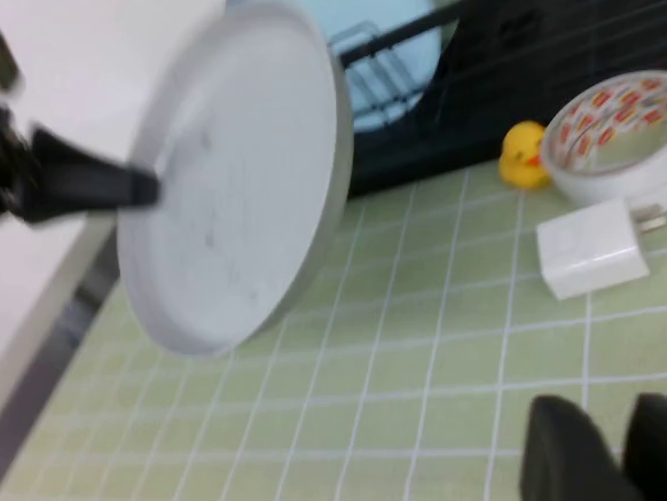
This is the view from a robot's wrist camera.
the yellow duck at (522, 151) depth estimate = 18.1 inches.
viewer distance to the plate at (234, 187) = 14.9 inches.
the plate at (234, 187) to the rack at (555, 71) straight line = 9.9 inches.
